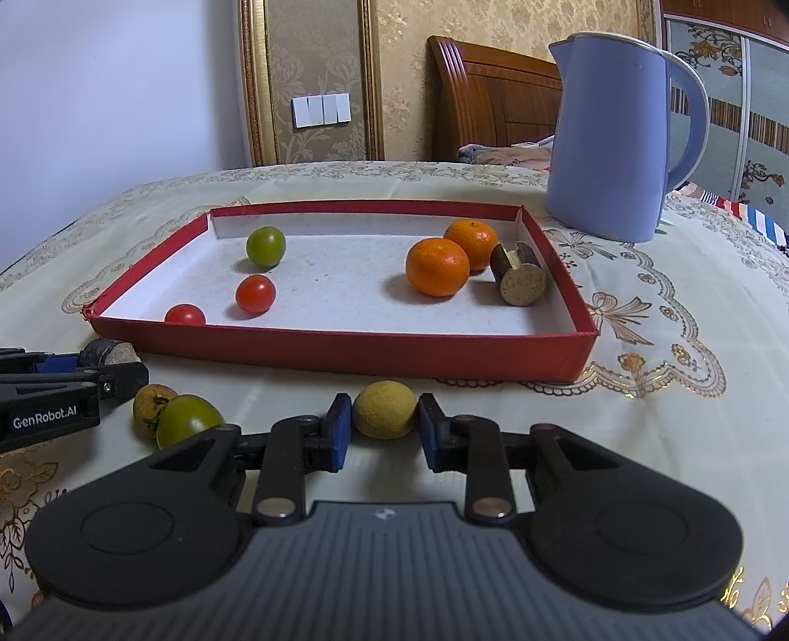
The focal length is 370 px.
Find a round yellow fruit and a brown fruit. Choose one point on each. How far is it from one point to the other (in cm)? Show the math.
Round yellow fruit: at (385, 407), depth: about 13.6 cm
Brown fruit: at (151, 400), depth: about 15.0 cm
Gap in the image plane: about 11.5 cm
Depth gap = 15.0 - 13.6 = 1.4 cm
Distance = sqrt(gap in the image plane^2 + depth gap^2) = sqrt(11.5^2 + 1.4^2) = 11.6 cm
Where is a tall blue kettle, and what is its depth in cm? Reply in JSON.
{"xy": [612, 138], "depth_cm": 29.7}
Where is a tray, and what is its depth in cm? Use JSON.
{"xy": [345, 353], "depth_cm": 18.0}
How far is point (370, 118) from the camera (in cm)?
101.5
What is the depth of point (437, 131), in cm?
117.0
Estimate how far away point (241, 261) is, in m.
0.313
